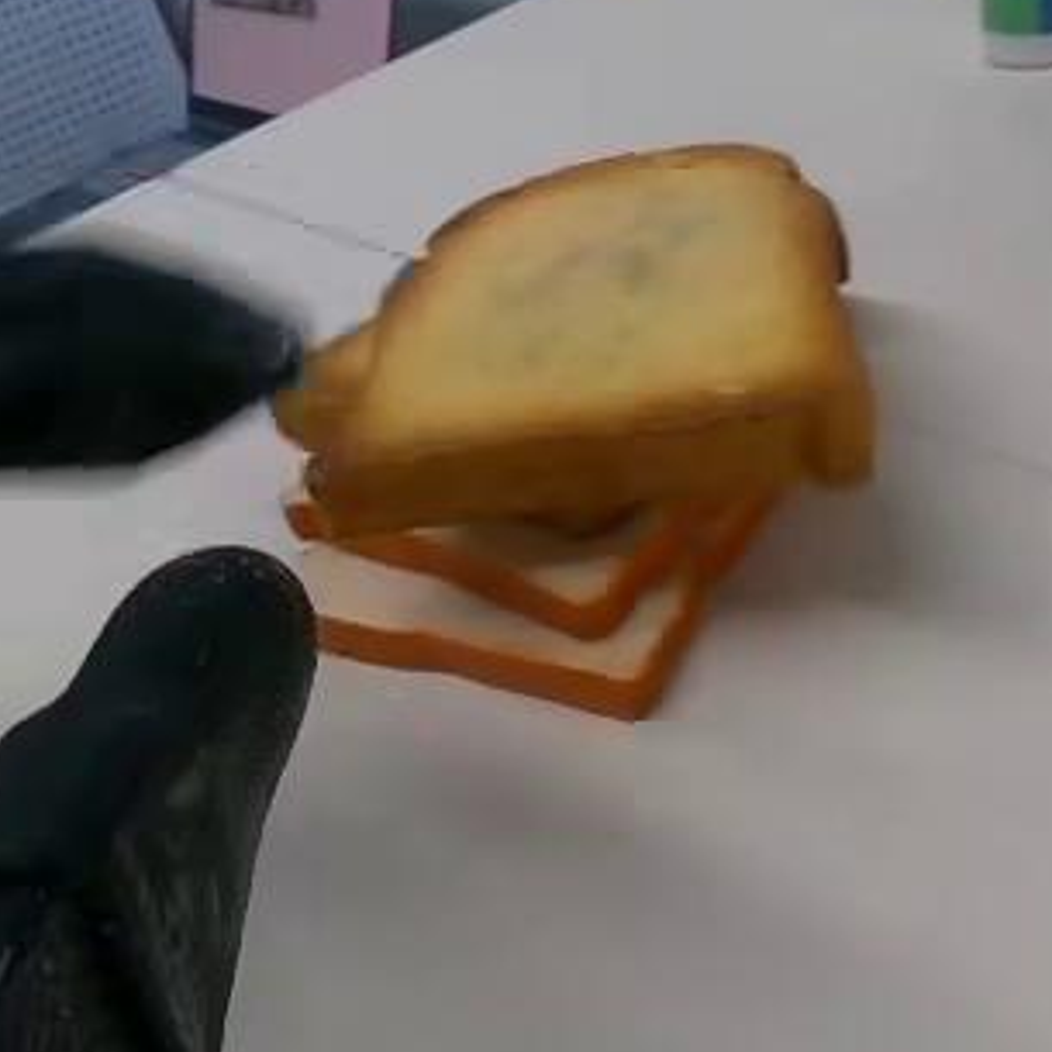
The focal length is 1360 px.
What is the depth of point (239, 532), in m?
0.388
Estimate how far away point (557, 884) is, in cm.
26.0
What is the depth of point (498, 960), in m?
0.249
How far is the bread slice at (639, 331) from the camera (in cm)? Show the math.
Actual size ≈ 11.3 cm
Edges: (372, 357), (843, 312)
Size in the image = sqrt((843 - 372)^2 + (357 - 312)^2) = 473 px
Depth = focal length * actual size / size in the image = 1360 * 11.3 / 473 = 32.5 cm
